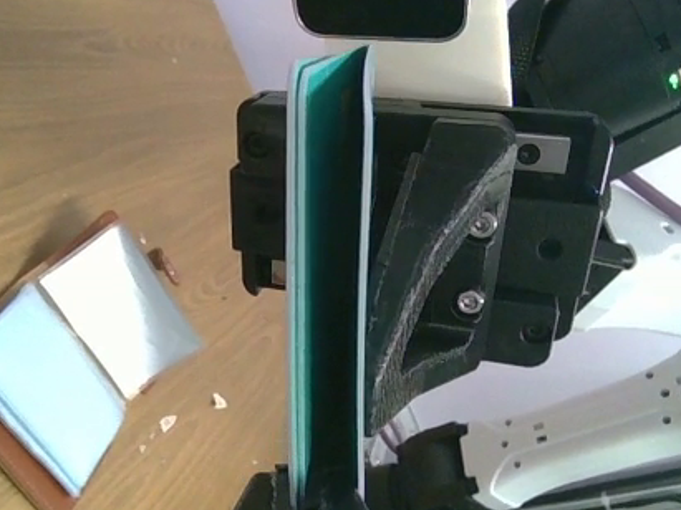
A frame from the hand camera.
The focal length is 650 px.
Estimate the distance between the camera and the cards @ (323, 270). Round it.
8 centimeters

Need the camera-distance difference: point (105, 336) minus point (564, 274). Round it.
19 centimeters

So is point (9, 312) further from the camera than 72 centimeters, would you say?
No

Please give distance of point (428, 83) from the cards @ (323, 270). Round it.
11 centimeters

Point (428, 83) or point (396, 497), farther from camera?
Point (396, 497)

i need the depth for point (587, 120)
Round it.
17 centimeters

